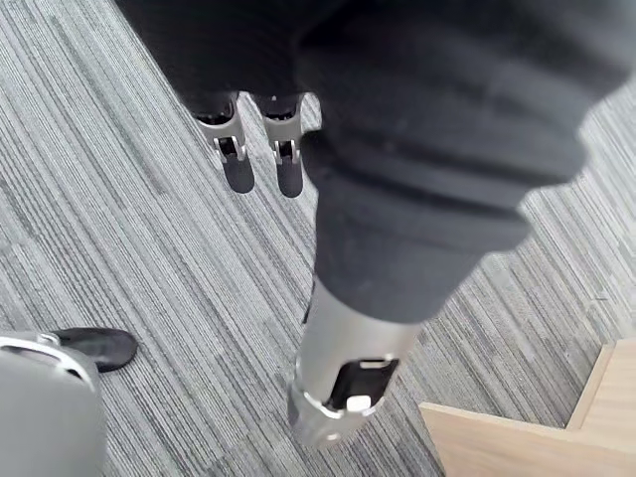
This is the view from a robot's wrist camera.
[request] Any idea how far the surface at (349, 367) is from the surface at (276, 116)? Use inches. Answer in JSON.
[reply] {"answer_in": 3.7}
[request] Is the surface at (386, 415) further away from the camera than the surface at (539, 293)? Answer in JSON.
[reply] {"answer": false}
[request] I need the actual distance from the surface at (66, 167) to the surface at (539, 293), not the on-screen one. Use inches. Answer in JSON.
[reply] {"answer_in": 49.6}
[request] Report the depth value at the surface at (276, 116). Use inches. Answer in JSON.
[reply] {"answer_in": 4.7}
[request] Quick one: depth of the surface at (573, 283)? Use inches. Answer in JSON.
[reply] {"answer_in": 42.9}
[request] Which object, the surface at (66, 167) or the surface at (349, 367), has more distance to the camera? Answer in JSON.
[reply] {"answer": "surface at (66, 167)"}
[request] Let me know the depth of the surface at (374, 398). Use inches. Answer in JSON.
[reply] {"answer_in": 3.6}
